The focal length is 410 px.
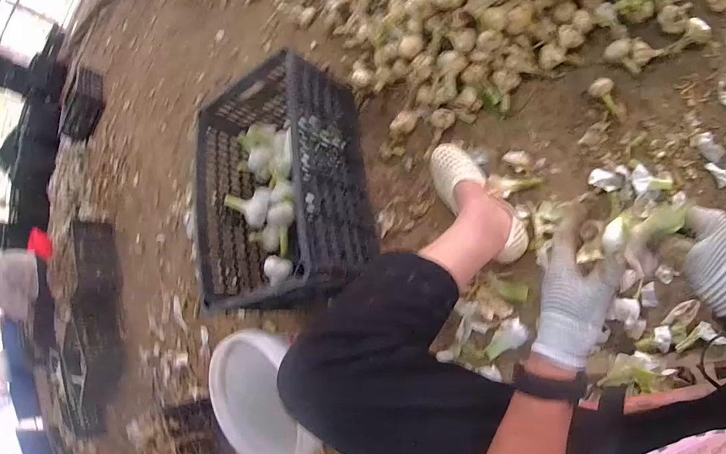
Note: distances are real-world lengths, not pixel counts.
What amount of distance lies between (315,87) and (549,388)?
25.93 inches

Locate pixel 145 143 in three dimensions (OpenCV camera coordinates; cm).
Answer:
(-90.1, -30.5, 146.3)

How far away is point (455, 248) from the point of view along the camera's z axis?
0.549m

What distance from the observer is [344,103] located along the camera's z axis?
856 millimetres

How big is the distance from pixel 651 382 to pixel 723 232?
0.340 metres

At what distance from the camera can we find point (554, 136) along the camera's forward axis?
65.3 cm

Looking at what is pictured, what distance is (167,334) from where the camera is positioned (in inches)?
48.77

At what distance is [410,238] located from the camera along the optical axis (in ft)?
2.525

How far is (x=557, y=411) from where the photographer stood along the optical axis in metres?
0.318

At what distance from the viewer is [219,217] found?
2.715ft

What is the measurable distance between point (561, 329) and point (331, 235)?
1.431 feet

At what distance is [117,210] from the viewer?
1.576 metres

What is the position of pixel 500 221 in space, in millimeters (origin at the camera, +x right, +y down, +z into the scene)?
(210, -8, 607)

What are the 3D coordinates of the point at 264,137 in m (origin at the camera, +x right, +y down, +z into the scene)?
(-0.233, -0.195, 0.907)

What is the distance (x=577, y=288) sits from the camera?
31.6 centimetres

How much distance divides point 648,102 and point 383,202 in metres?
0.534
